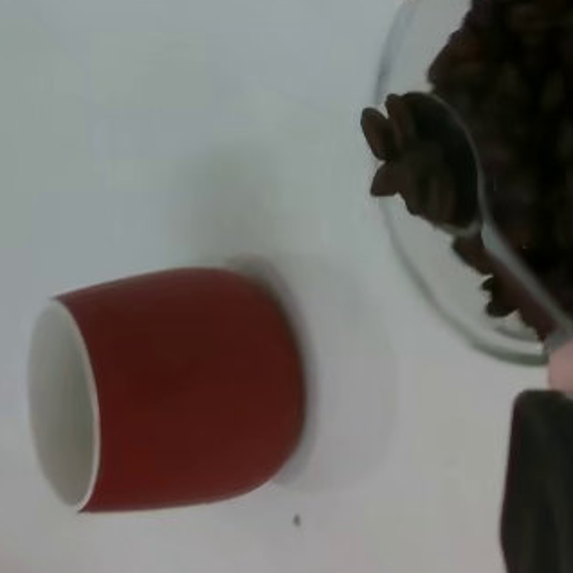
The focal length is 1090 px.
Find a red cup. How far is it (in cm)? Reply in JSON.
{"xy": [166, 388], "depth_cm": 39.1}
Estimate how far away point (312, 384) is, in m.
0.417
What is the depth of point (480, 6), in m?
0.226
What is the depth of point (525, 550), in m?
0.119
